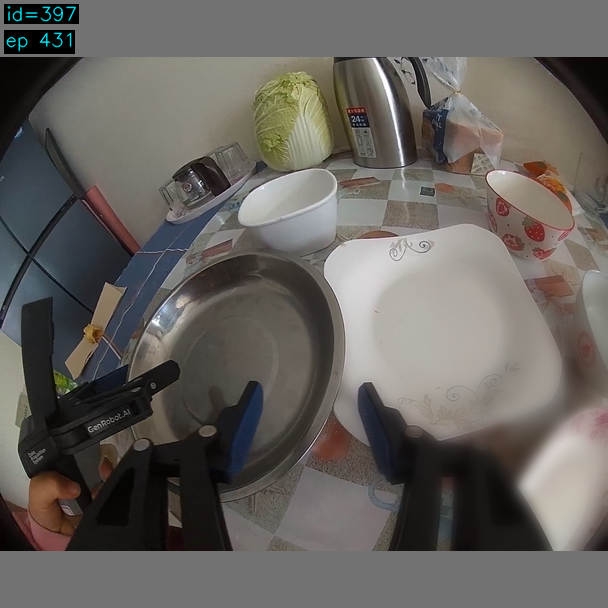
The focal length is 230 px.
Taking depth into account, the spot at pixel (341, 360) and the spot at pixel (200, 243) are 32.8 centimeters apart.
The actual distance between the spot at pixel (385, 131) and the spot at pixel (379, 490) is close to 43.7 centimeters.
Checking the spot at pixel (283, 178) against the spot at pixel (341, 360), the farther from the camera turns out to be the spot at pixel (283, 178).
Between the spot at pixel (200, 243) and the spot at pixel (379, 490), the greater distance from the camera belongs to the spot at pixel (200, 243).
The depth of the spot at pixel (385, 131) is 25.5 centimeters.
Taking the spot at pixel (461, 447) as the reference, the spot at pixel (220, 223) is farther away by 29.1 centimeters.
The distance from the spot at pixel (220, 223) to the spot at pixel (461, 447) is 41.9 centimeters.
